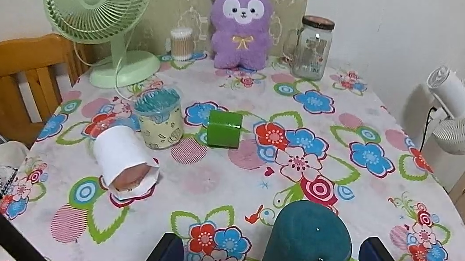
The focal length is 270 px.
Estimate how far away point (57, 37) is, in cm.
47.8
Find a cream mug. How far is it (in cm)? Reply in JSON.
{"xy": [159, 121], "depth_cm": 34.1}
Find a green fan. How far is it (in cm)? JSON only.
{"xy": [103, 4], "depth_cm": 34.0}
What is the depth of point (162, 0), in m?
0.54
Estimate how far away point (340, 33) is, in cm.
67.5
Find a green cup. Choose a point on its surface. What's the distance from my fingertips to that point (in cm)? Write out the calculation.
Where the fingertips would meet: pixel (268, 235), depth ≈ 13.1 cm
Green cup: pixel (225, 134), depth ≈ 37.5 cm
Ahead = object depth − fingertip depth = 37.5 − 13.1 = 24.4 cm
Right of the fingertips ≈ -6.1 cm
Down from the fingertips ≈ -7.8 cm
Straight-line distance = √(ahead² + right² + down²) = √(24.4² + (-6.1)² + (-7.8)²) = 26.3 cm
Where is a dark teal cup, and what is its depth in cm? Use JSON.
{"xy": [304, 257], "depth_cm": 17.6}
